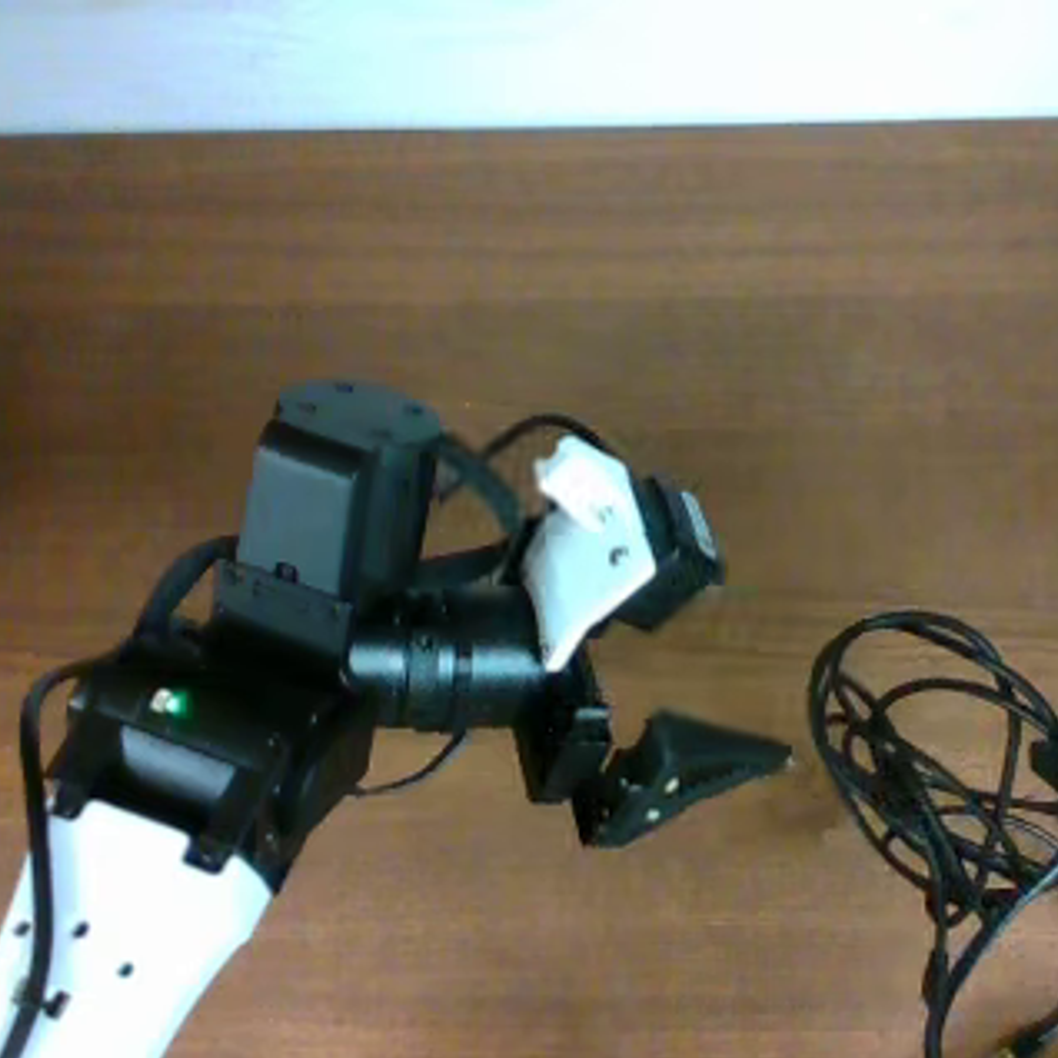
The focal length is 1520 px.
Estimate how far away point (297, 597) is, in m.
0.508
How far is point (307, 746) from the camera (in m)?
0.486
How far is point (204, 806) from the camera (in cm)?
46.1
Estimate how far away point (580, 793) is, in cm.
59.2
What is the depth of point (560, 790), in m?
0.582
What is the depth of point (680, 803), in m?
0.594
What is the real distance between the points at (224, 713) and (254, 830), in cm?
3.8
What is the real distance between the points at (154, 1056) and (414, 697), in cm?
15.2
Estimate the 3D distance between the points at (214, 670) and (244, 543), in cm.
4.6
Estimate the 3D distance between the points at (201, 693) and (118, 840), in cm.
5.1
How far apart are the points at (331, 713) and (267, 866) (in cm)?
5.3
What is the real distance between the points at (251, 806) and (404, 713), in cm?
10.4
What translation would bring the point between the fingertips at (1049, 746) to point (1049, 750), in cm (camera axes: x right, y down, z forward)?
-0.2, 0.1, -0.6
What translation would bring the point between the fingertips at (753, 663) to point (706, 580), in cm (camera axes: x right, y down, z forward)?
-1.9, -3.5, 2.7
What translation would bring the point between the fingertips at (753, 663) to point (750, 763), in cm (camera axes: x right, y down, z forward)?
-0.4, 3.8, -3.4
